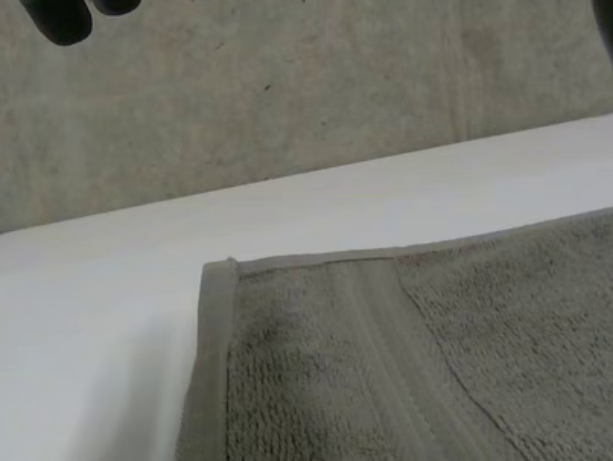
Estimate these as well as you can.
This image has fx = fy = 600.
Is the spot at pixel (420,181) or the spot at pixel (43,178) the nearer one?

the spot at pixel (420,181)

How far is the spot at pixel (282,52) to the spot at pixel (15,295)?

13.9 inches

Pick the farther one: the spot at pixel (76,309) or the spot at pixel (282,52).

the spot at pixel (282,52)

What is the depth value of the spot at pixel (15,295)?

17.6 inches

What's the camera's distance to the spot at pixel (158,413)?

10.6 inches

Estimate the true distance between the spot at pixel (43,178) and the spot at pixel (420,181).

15.6 inches

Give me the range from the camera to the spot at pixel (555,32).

25.6 inches

